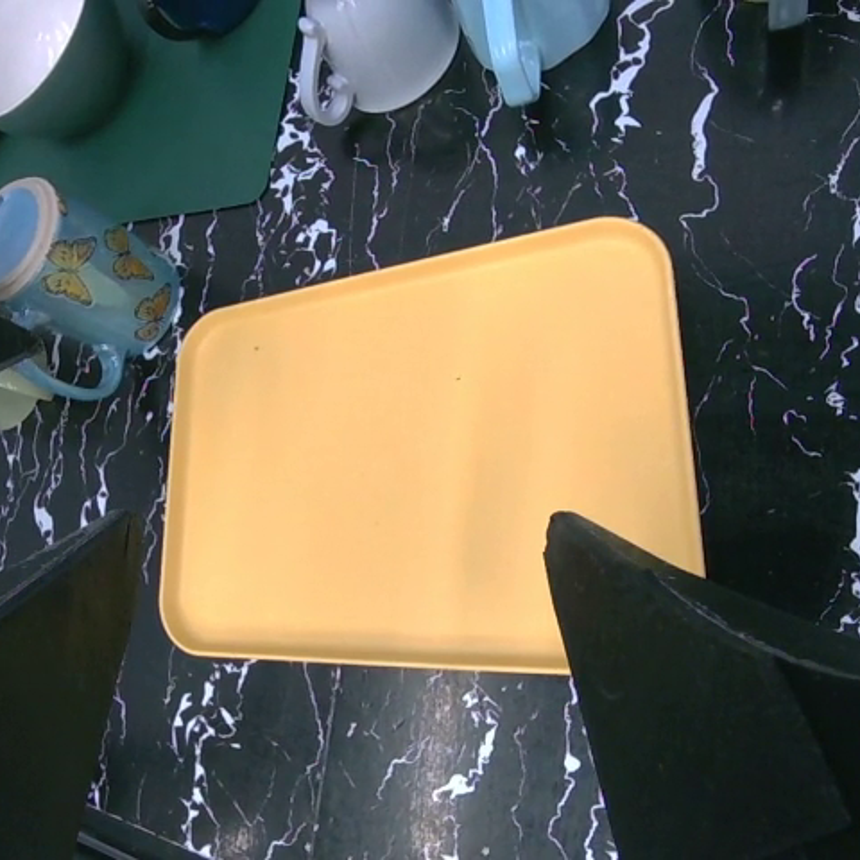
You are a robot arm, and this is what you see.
Input: From the middle of the image, which direction, right or left, should a sideways sweep go so that it reaches the border having never met the light blue cup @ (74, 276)?
Output: right
Input: To set a block down between the handle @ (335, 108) and the light blue cup in the image, which side of the light blue cup should it go on, left or right?
Output: right
